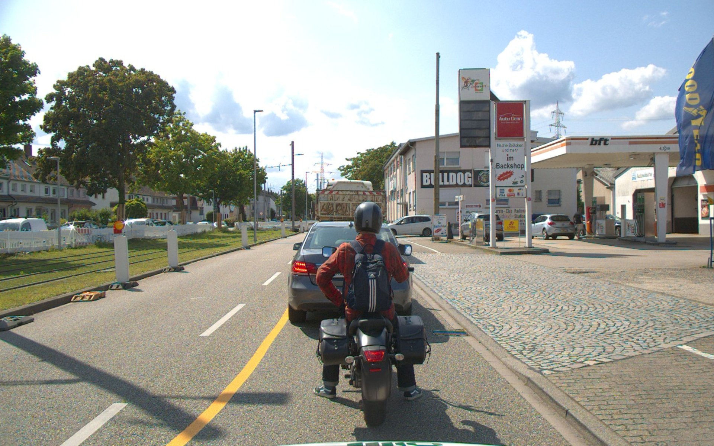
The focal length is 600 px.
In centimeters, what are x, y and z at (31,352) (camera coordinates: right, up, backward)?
(-408, -156, -739)

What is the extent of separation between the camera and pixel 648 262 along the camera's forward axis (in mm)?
18698

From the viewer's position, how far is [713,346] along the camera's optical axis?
6.75 meters

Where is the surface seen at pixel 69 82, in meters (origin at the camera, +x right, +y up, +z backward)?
(-19.30, 8.62, -39.55)

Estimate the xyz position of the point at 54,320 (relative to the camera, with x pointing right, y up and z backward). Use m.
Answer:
(-5.04, -1.57, -9.83)

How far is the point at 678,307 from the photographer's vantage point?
30.6 feet

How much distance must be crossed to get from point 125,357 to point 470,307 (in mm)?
5765

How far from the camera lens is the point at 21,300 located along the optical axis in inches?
449

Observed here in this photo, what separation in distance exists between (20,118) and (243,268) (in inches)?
580

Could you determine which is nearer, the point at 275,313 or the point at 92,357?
the point at 92,357

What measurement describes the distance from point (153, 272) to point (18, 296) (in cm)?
515

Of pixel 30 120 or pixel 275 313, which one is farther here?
pixel 30 120

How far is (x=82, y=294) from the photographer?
12.6 meters

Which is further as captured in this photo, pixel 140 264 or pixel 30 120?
pixel 30 120

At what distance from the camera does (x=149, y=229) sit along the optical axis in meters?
45.1

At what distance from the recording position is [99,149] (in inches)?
1476

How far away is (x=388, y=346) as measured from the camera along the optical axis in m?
4.56

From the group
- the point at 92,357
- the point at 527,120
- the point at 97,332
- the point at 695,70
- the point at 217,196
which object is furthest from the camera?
the point at 217,196

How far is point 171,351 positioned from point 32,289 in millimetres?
8929

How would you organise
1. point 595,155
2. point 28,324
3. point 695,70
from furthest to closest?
point 595,155, point 695,70, point 28,324

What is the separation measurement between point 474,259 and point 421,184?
2909 centimetres

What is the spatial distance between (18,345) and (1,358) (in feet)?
2.54

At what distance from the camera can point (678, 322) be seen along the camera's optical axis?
8162 mm
